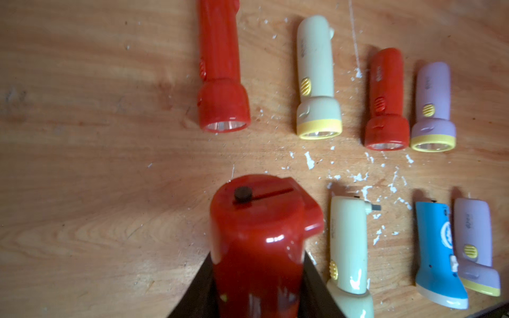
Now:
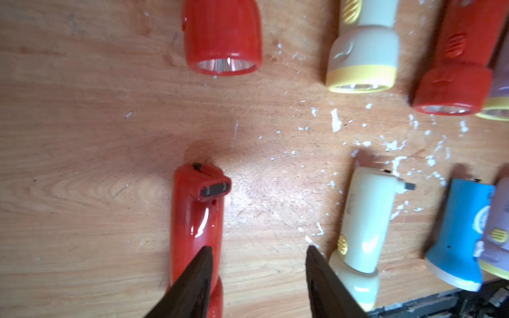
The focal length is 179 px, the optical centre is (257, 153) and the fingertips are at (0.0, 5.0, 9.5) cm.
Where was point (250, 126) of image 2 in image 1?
[244, 168]
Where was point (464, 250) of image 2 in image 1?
[443, 267]
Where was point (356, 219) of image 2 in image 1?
[339, 241]
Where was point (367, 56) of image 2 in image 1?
[320, 114]
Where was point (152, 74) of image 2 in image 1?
[171, 134]
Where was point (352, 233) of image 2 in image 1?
[339, 256]
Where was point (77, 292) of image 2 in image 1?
out of view
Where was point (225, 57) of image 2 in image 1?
[226, 120]
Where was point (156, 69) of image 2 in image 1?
[174, 131]
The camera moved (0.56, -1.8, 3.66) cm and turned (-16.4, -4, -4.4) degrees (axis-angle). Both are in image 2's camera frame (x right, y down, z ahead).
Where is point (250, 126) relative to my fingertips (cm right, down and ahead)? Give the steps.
Same point in image 1: (244, 168)
Lens distortion: small, but non-square pixels can throw off triangulation
Depth by eye ≈ 14.4 cm
Right of the camera ≈ -0.5 cm
Down from the camera ≈ -2.0 cm
Offset = (right, down, depth) - fingertips = (-0.5, -2.0, 14.4) - (0.0, 5.0, 9.5) = (-0.5, -7.0, 4.9) cm
Is that point where the fingertips would close? no
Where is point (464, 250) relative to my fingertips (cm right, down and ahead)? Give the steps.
Same point in image 1: (443, 267)
Lens distortion: small, but non-square pixels can throw off triangulation
Depth by eye ≈ 20.5 cm
Right of the camera ≈ 23.8 cm
Down from the camera ≈ 10.5 cm
Offset = (right, down, depth) - fingertips = (23.8, 10.5, 20.5) - (0.0, 5.0, 9.5) = (23.8, 5.5, 11.0) cm
Is that point where the fingertips would close? no
